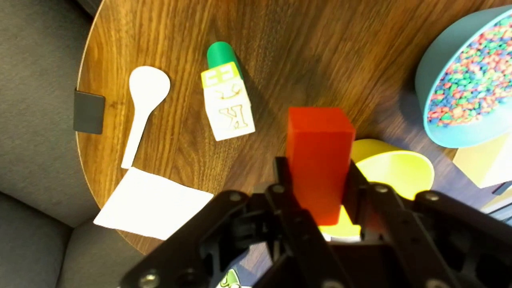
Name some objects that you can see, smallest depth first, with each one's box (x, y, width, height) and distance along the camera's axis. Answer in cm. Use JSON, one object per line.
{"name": "white block", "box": [202, 62, 53, 79], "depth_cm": 20.2}
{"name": "green cylinder", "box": [207, 42, 36, 37], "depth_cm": 27.2}
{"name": "white spoon", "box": [121, 66, 49, 103], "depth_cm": 29.5}
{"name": "blue bowl", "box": [415, 5, 97, 143], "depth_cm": 30.2}
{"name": "colorful pellet", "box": [428, 15, 84, 111], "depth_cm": 34.1}
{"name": "white paper napkin", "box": [94, 167, 119, 73], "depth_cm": 41.0}
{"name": "yellow cup", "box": [320, 139, 114, 99], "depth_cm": 41.9}
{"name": "pale yellow box", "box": [453, 133, 59, 55], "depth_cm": 43.2}
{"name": "grey sofa", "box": [0, 0, 143, 288], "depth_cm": 122.3}

